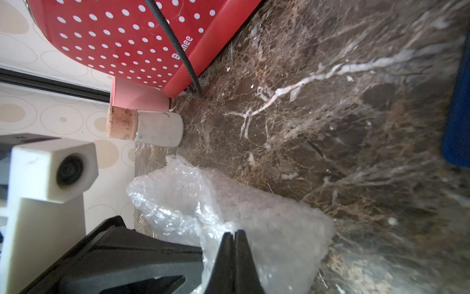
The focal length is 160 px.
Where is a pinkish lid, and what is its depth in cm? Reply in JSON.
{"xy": [121, 124], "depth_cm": 25.3}
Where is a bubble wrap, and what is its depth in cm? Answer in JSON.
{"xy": [193, 204], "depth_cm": 11.7}
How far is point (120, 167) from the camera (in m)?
0.644
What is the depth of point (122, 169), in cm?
64.7
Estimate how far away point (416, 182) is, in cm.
8.9
